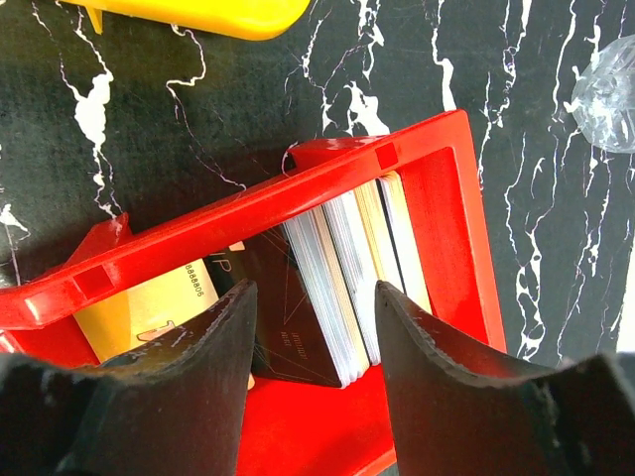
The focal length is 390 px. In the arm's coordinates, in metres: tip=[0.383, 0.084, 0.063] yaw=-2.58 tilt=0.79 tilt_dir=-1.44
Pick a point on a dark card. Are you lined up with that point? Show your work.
Dark card: at (283, 316)
Where the gripper would land if lowered vertically: (316, 292)
Gap right in the image ≈ -0.010 m
Gap up in the image ≈ -0.014 m
Image right, in the arm's axes = (cos(yaw), sin(yaw)) = (cos(-2.58), sin(-2.58)) = (-0.846, -0.533)
Image up, in the arm's axes = (-sin(yaw), cos(yaw)) = (0.533, -0.846)
Move = gap right × image right + gap up × image up = -0.010 × (-0.846, -0.533) + (-0.014) × (0.533, -0.846) = (0.001, 0.017) m
New position = tip + move = (0.383, 0.084) + (0.001, 0.017) = (0.384, 0.101) m
Length of the move = √(0.001² + 0.017²) = 0.017 m
Lined up (within 0.02 m)? 0.017 < 0.02, so yes
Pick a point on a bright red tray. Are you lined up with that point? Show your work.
Bright red tray: at (247, 213)
Where the gripper would land if lowered vertically: (316, 292)
Gap right in the image ≈ -0.032 m
Gap up in the image ≈ 0.034 m
Image right, in the arm's axes = (cos(yaw), sin(yaw)) = (cos(-2.58), sin(-2.58)) = (-0.846, -0.533)
Image up, in the arm's axes = (-sin(yaw), cos(yaw)) = (0.533, -0.846)
Move = gap right × image right + gap up × image up = -0.032 × (-0.846, -0.533) + 0.034 × (0.533, -0.846) = (0.045, -0.012) m
New position = tip + move = (0.383, 0.084) + (0.045, -0.012) = (0.428, 0.072) m
Length of the move = √(0.045² + (-0.012)²) = 0.047 m
Lined up (within 0.02 m)? 0.047 ≥ 0.02, so no
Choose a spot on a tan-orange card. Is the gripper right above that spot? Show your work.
Tan-orange card: at (148, 308)
Where the gripper would land if lowered vertically: (316, 292)
Gap right in the image ≈ -0.061 m
Gap up in the image ≈ -0.007 m
Image right, in the arm's axes = (cos(yaw), sin(yaw)) = (cos(-2.58), sin(-2.58)) = (-0.846, -0.533)
Image up, in the arm's axes = (-sin(yaw), cos(yaw)) = (0.533, -0.846)
Move = gap right × image right + gap up × image up = -0.061 × (-0.846, -0.533) + (-0.007) × (0.533, -0.846) = (0.048, 0.038) m
New position = tip + move = (0.383, 0.084) + (0.048, 0.038) = (0.431, 0.122) m
Length of the move = √(0.048² + 0.038²) = 0.061 m
Lined up (within 0.02 m)? 0.061 ≥ 0.02, so no
